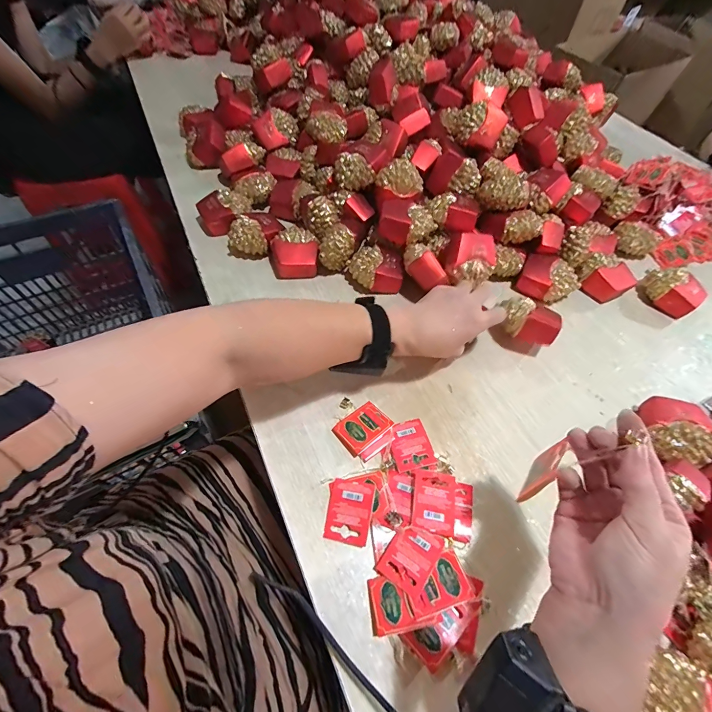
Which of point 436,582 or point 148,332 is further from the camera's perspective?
point 436,582

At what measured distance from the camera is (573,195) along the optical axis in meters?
0.579

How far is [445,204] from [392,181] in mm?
87

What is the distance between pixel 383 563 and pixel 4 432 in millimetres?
311

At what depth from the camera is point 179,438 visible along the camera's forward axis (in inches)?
28.45

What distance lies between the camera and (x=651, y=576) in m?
0.205

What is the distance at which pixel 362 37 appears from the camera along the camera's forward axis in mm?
693

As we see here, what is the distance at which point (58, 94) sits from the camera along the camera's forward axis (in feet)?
2.894

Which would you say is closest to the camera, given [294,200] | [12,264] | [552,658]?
[552,658]

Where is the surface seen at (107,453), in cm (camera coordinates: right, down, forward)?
(-16.4, 6.5, 23.3)

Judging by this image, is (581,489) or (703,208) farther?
(703,208)

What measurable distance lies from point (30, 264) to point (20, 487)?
1337 millimetres

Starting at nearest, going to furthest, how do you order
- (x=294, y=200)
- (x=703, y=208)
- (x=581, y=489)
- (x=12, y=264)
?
(x=581, y=489) → (x=294, y=200) → (x=703, y=208) → (x=12, y=264)

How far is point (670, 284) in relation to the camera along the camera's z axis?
1.804ft

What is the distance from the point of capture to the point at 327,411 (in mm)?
436

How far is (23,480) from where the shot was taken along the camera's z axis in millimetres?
166

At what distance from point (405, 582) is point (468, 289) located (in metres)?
0.323

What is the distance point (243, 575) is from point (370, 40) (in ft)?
3.226

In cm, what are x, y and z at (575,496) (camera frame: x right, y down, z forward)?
(16.9, 10.8, 27.1)

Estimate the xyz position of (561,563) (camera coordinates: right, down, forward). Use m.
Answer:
(0.141, 0.142, 0.242)

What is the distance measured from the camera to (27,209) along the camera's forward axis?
50.38 inches

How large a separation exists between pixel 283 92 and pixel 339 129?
177mm

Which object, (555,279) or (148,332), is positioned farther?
(555,279)
